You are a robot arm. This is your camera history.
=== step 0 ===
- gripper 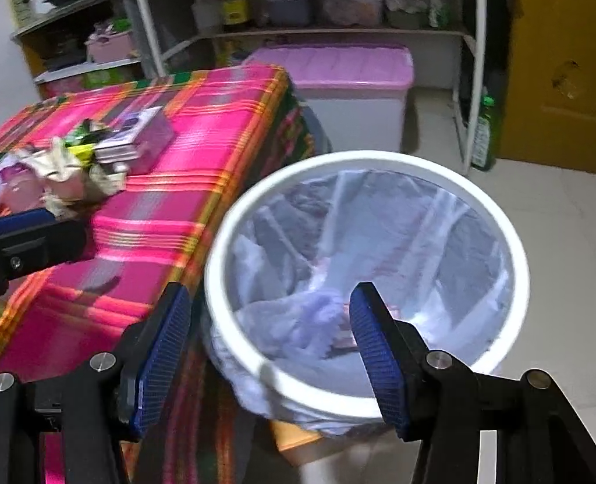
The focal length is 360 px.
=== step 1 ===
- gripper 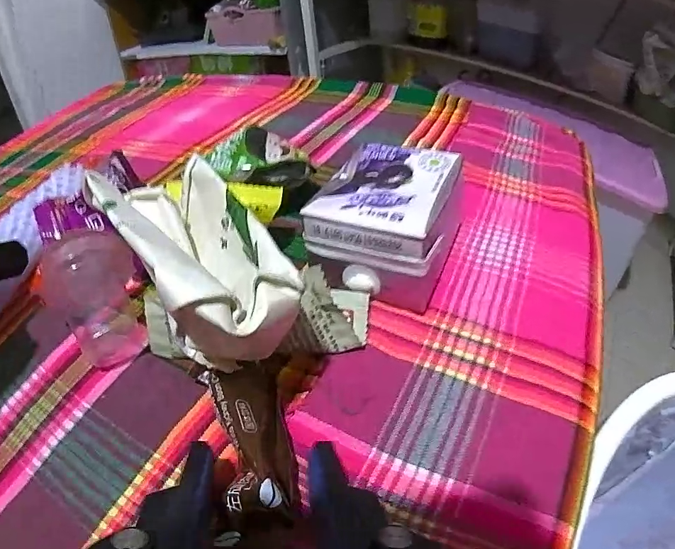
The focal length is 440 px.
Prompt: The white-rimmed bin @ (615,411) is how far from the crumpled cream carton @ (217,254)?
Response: 17.6 cm

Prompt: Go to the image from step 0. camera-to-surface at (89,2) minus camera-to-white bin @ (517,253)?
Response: 60.8 cm

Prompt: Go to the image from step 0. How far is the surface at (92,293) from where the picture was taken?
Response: 21.5 cm

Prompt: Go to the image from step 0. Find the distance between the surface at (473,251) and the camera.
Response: 30.0 cm

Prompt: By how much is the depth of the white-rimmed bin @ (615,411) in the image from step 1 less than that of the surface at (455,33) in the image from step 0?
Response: 78.4 cm

